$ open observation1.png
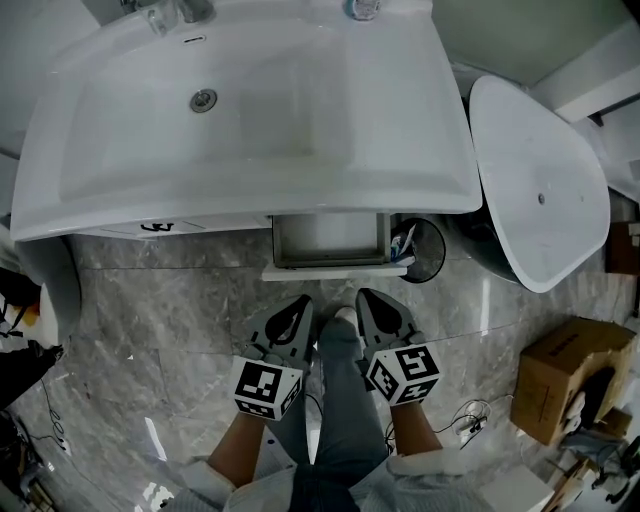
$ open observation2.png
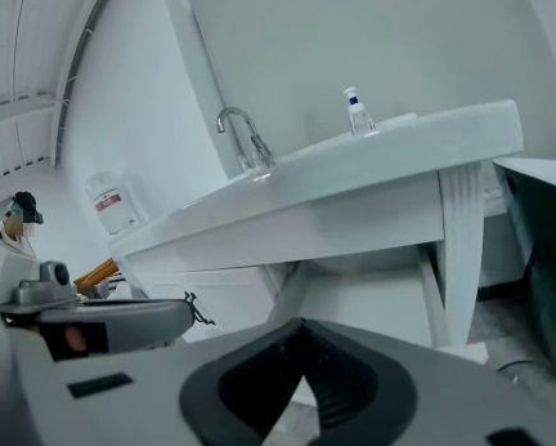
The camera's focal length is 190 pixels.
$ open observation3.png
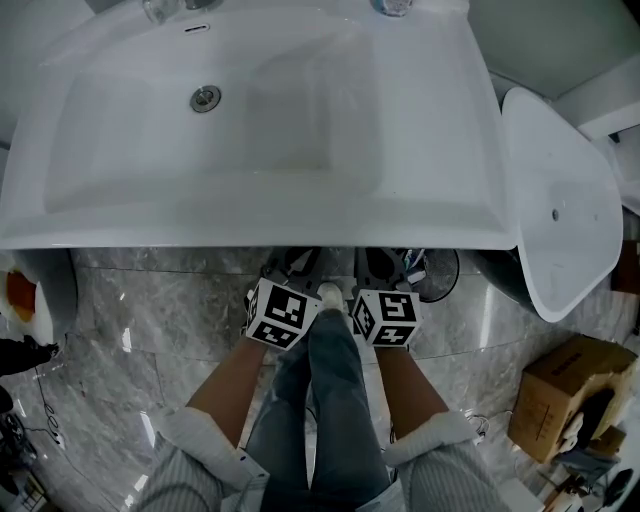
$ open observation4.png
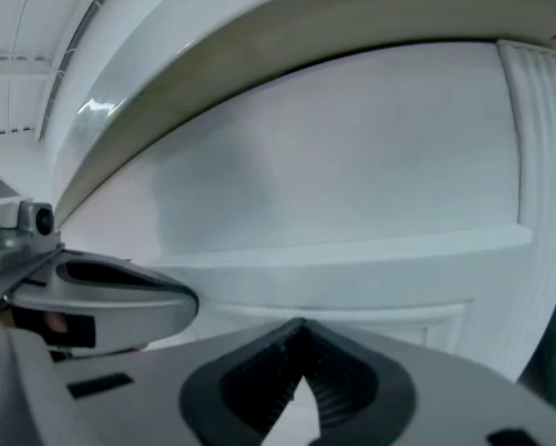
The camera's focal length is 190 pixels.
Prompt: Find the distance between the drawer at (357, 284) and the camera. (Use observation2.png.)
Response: About 338 millimeters.

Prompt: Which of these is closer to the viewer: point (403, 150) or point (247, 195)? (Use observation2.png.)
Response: Point (403, 150).

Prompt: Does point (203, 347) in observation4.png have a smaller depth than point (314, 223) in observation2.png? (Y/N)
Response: Y.

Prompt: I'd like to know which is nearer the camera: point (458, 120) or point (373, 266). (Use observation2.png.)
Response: Point (458, 120).

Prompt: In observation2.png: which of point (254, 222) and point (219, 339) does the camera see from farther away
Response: Point (254, 222).

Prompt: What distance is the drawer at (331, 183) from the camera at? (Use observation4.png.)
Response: About 79 millimeters.

